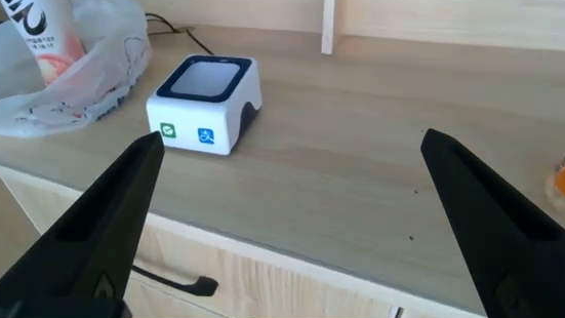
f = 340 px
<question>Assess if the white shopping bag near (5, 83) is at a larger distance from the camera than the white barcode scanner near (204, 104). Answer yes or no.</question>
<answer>Yes.</answer>
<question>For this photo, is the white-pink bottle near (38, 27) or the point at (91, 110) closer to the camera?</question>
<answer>The white-pink bottle near (38, 27).</answer>
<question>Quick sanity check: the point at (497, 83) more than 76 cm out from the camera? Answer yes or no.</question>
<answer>No.</answer>
